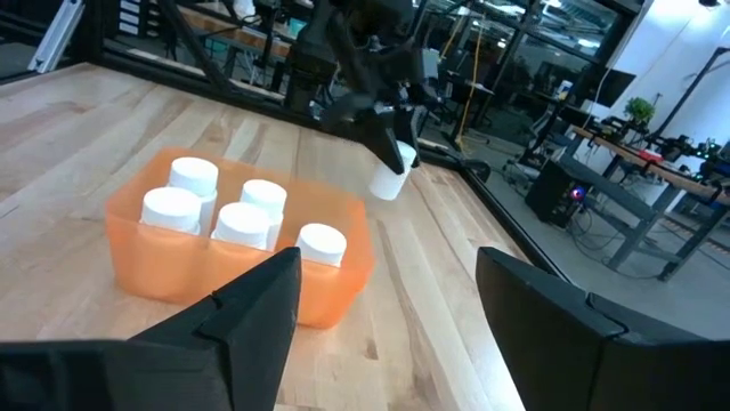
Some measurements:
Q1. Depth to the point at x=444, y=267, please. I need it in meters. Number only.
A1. 0.440

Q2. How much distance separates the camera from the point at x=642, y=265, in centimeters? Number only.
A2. 310.2

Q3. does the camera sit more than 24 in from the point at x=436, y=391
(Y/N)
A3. N.

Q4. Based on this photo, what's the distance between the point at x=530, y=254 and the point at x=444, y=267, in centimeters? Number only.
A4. 17.8

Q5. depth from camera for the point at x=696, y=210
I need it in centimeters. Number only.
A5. 337.4

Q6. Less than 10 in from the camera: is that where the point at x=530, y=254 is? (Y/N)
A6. N.

